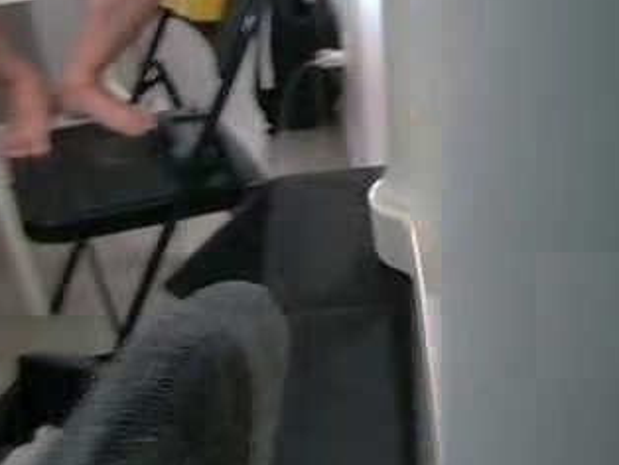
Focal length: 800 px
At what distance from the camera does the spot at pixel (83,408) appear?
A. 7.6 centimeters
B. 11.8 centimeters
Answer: A
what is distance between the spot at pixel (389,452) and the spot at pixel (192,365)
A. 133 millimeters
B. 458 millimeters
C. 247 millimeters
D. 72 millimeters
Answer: C
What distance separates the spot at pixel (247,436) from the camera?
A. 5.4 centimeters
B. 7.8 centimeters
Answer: B
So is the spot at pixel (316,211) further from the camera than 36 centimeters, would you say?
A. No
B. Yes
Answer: B
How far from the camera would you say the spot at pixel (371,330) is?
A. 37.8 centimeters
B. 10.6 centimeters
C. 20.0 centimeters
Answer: A
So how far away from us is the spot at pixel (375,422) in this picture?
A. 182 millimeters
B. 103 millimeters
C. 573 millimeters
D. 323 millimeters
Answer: D
